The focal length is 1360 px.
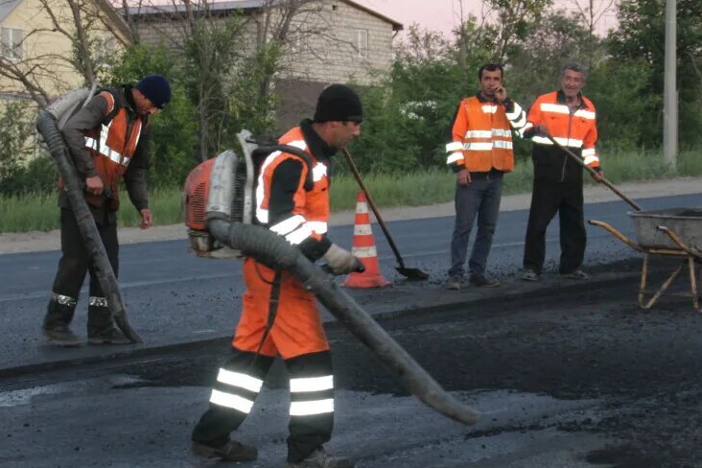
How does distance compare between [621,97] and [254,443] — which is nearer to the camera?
[254,443]

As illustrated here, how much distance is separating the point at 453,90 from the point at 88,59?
9348 millimetres

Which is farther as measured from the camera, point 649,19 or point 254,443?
point 649,19

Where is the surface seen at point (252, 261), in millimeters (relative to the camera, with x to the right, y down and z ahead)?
(-424, 118, 5881)

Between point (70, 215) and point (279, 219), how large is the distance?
359 cm

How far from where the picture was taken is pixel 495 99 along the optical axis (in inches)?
461

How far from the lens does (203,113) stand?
27802 mm

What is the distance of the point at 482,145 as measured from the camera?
11643 mm

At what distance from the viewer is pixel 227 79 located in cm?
2821

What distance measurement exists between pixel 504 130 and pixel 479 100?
0.35 m

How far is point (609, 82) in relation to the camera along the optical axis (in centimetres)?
3695

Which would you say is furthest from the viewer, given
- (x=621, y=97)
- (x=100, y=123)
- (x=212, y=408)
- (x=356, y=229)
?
(x=621, y=97)

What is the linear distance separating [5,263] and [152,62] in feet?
39.2

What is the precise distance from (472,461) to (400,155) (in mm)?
25727

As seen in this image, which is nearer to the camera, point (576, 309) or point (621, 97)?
point (576, 309)

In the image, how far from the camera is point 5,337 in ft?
32.1

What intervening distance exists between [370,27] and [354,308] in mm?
55196

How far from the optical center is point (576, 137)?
1214 cm

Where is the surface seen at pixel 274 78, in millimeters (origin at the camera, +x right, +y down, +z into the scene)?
(-1628, -3327, 29185)

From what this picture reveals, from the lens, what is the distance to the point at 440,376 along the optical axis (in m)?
8.21

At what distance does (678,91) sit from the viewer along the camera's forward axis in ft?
127

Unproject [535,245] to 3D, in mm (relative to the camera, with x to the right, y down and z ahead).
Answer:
(1678, 109, 12371)

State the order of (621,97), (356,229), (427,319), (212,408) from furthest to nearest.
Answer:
(621,97), (356,229), (427,319), (212,408)
